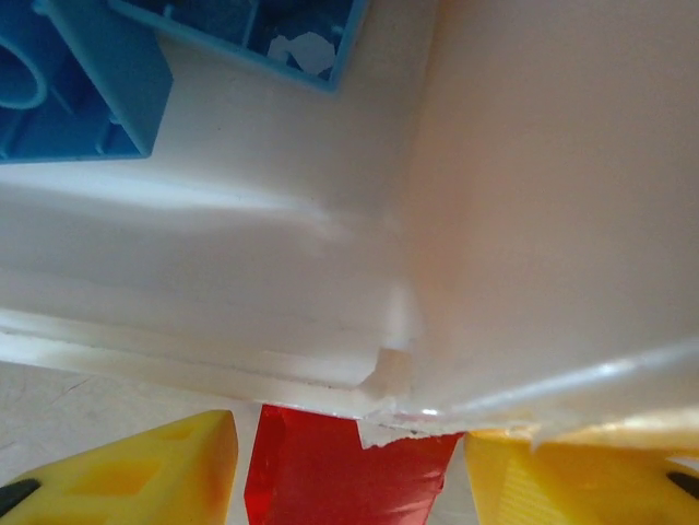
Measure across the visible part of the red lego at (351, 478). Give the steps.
Actual size ~ 3.9 cm
Opposite edges: (251, 464), (440, 491)
Apparent size = sqrt((440 - 251)**2 + (491 - 464)**2) = 191 px
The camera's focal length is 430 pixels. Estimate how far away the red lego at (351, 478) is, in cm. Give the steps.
Distance from the camera = focal length * actual size / apparent size = 430 * 3.9 / 191 = 8.8 cm
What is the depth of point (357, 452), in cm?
8.2
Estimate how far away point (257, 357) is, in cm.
6.3
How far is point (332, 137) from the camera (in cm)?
7.9
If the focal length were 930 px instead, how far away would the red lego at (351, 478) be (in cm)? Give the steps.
Distance from the camera = focal length * actual size / apparent size = 930 * 3.9 / 191 = 19.0 cm
